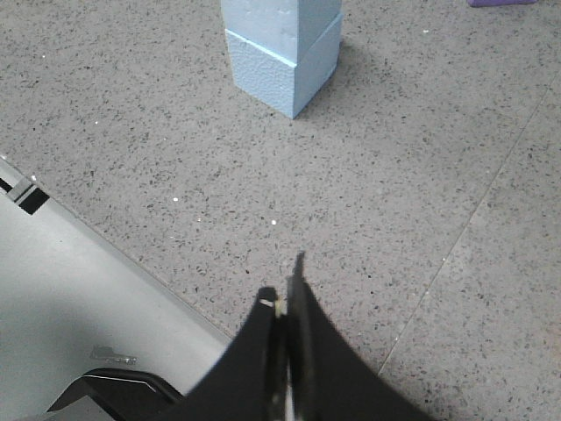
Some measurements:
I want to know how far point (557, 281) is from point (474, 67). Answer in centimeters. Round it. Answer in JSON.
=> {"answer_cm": 18}
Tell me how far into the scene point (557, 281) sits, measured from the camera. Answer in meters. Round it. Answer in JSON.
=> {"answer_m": 0.28}
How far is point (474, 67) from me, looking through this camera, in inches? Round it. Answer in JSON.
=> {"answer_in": 14}
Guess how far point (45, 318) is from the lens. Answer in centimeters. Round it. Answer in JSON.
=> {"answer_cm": 103}
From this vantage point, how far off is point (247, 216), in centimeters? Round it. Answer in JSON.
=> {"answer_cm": 31}
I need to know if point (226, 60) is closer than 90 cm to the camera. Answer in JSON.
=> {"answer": true}
